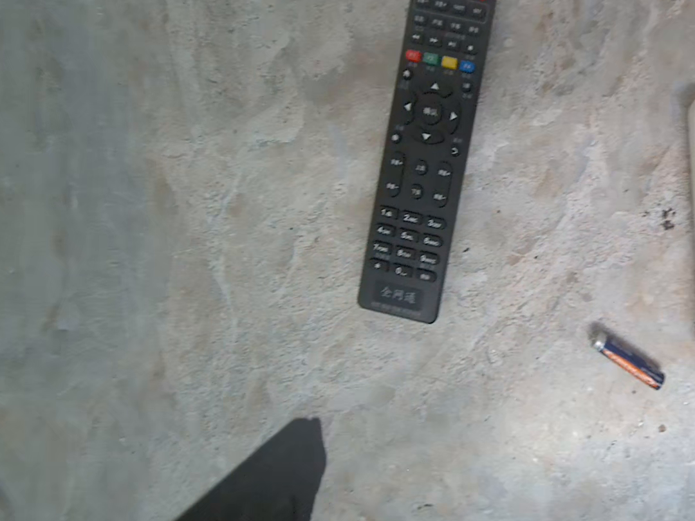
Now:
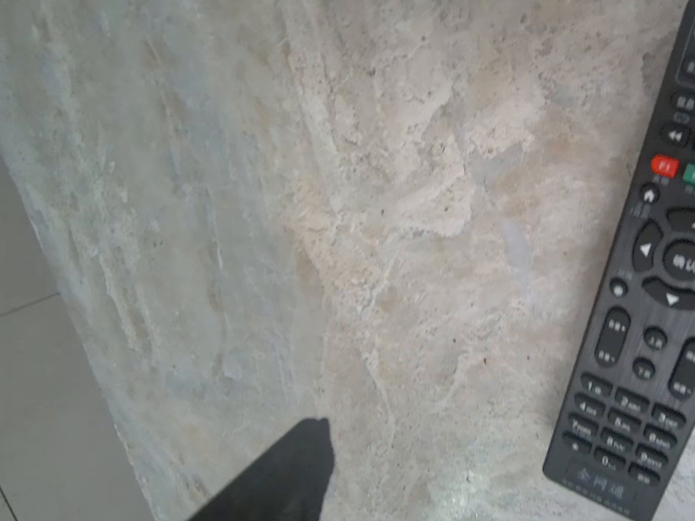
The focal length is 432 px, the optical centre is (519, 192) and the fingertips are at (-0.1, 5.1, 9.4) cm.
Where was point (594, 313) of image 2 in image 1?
[384, 163]
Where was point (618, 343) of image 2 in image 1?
[399, 176]
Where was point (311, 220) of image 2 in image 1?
[172, 148]
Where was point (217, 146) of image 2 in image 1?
[90, 98]
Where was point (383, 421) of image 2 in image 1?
[226, 327]
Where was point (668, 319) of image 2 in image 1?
[426, 152]
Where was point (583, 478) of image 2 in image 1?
[386, 295]
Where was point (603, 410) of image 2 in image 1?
[394, 230]
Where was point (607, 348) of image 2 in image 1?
[393, 181]
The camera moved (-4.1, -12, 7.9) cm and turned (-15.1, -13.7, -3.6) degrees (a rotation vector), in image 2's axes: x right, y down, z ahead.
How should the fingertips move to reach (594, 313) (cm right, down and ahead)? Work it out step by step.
Same point in image 1: (384, 163)
Lens distortion: small
Corrected for the turn = (384, 163) rotated by (15.1, 13.7, 3.6) degrees = (493, 42)
Parallax in y = 42 − 313 = -271 px
Pixels from centre = 42 − 192 = -150 px
Depth = (focal length × move down − pixels from centre × move ahead) / parallax = (432 × (-12) − (-150) × 7.9) / (-271) = (-5184 − (-1185)) / (-271) = -3999 / (-271) = 14.8 cm
Right of the camera ≈ 2.6 cm
Down from the camera ≈ 3.9 cm
From the fingertips = (right, down, depth) − fingertips = (2.6, 3.9, 14.8) − (-0.1, 5.1, 9.4) = (2.7, -1.2, 5.4) cm
Between the fingers? no
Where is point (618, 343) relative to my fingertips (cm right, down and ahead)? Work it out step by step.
Same point in image 1: (399, 176)
Lens distortion: small
Corrected for the turn = (399, 176) rotated by (15.1, 13.7, 3.6) degrees = (508, 56)
Parallax in y = 56 − 343 = -287 px
Pixels from centre = 56 − 192 = -136 px
Depth = (focal length × move down − pixels from centre × move ahead) / parallax = (432 × (-12) − (-136) × 7.9) / (-287) = (-5184 − (-1074.4)) / (-287) = -4109.6 / (-287) = 14.3 cm
Right of the camera ≈ 3.3 cm
Down from the camera ≈ 4.7 cm
From the fingertips = (right, down, depth) − fingertips = (3.3, 4.7, 14.3) − (-0.1, 5.1, 9.4) = (3.4, -0.4, 4.9) cm
Between the fingers? no
